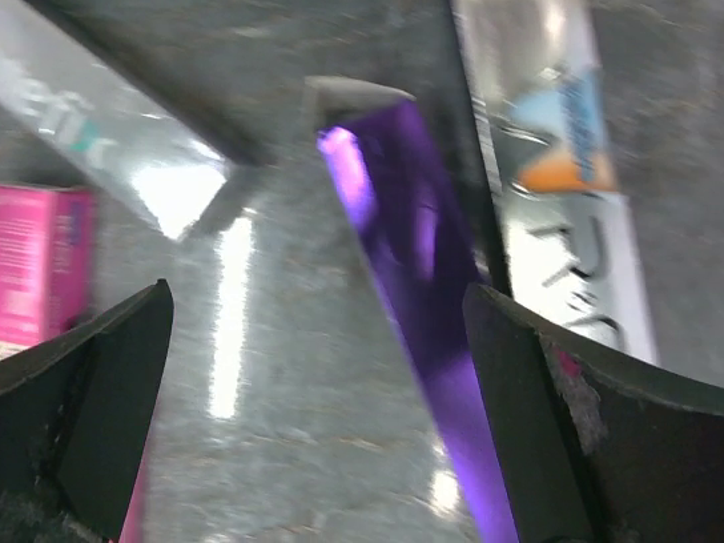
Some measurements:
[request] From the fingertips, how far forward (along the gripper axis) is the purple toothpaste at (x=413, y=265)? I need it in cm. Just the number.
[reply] 3.7
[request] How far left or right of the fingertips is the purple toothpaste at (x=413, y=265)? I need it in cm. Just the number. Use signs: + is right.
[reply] 3.6
